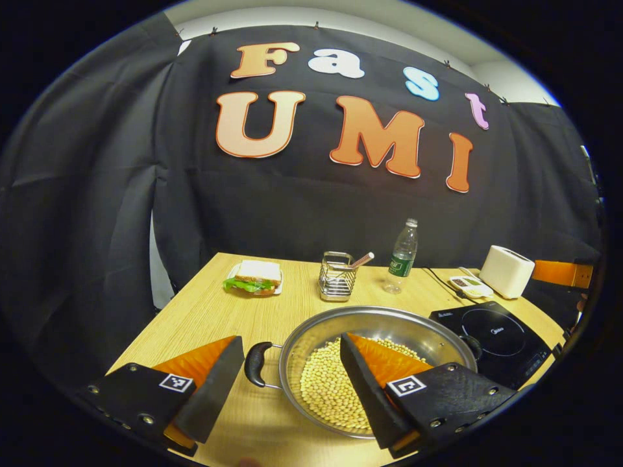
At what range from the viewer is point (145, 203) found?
0.56 metres

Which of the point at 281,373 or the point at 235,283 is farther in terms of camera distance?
the point at 235,283

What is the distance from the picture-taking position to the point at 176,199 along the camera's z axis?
67.2 centimetres

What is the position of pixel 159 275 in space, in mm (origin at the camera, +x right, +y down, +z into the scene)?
(-639, 201, 688)

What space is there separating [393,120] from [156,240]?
1083 millimetres

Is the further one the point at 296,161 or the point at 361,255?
the point at 361,255

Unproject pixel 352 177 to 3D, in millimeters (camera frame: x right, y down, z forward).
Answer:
(152, -231, 719)

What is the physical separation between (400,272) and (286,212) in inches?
17.86

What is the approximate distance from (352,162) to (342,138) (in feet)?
0.35

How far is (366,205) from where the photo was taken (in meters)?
0.76

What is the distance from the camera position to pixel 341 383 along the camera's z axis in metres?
0.21

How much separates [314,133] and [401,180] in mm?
386

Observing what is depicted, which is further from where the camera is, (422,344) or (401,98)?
(401,98)

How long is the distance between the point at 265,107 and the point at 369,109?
0.38 m

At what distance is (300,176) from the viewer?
2.310 feet

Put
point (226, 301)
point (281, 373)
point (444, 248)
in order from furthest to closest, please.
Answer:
point (444, 248) > point (226, 301) > point (281, 373)

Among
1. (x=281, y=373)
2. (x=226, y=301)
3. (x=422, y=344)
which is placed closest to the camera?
(x=281, y=373)

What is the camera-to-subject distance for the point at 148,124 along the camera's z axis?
47.5 centimetres

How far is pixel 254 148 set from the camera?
0.66m

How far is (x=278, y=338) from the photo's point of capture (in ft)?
1.06

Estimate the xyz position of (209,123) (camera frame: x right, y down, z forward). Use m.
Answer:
(-0.371, -0.480, 0.612)

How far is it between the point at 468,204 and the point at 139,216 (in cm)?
140.2

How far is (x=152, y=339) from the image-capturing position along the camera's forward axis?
8.77 inches
